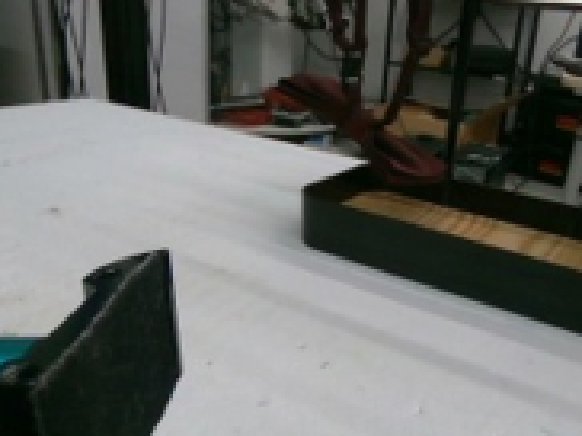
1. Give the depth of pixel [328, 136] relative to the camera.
That's 291.7 cm.
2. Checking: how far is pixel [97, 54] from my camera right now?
Looks like 152.3 cm.
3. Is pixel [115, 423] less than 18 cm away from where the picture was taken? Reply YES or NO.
YES
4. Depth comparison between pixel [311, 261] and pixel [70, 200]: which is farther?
Pixel [70, 200], it's more distant.
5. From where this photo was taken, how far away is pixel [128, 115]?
Somewhere near 64.5 cm.
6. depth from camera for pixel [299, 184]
The depth is 43.9 cm.
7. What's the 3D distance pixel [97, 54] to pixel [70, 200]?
125.0 cm
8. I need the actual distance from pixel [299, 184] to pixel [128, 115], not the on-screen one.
About 28.4 cm.
